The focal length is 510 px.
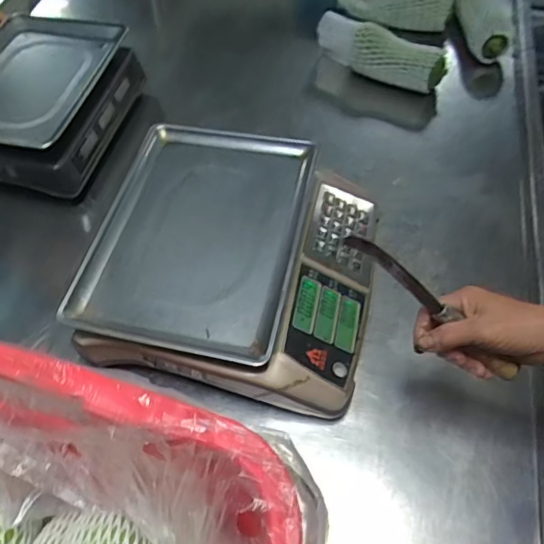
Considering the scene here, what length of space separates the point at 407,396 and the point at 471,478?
0.356 feet

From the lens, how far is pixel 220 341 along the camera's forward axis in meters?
0.553

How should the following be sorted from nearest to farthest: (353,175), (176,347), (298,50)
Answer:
(176,347) → (353,175) → (298,50)

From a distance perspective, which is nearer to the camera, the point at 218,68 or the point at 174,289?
the point at 174,289

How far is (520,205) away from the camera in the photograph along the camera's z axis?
786mm

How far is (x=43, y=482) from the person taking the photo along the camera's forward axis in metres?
0.397

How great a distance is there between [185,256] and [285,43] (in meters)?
0.783

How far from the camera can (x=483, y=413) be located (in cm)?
61.1

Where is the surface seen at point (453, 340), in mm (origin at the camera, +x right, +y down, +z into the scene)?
(162, 61, 470)

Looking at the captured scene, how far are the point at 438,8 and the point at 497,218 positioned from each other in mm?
507

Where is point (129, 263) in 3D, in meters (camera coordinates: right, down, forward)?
(-0.171, -0.010, 0.609)

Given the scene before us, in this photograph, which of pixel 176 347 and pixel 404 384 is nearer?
pixel 176 347

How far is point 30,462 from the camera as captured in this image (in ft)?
1.284

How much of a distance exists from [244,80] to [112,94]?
55.0cm

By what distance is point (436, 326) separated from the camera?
48.6cm

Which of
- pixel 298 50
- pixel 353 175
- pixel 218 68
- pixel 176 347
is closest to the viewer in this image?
pixel 176 347

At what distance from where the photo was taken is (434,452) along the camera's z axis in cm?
59.4

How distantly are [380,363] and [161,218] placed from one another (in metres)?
0.330

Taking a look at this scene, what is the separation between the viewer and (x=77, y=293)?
57.8cm

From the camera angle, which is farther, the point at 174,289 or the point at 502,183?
the point at 502,183

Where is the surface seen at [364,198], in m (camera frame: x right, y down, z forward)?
(0.135, -0.108, 0.770)

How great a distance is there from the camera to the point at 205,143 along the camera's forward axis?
723 mm

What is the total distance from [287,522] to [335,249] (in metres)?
0.437
